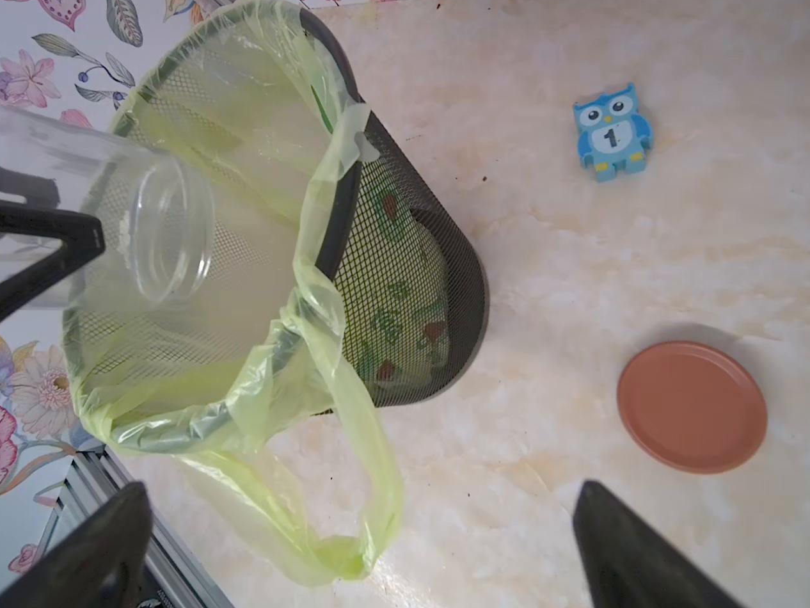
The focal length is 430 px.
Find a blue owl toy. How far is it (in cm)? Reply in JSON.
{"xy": [615, 132], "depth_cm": 36.0}
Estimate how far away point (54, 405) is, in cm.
66.7
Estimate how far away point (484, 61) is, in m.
0.47
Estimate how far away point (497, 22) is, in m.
0.47
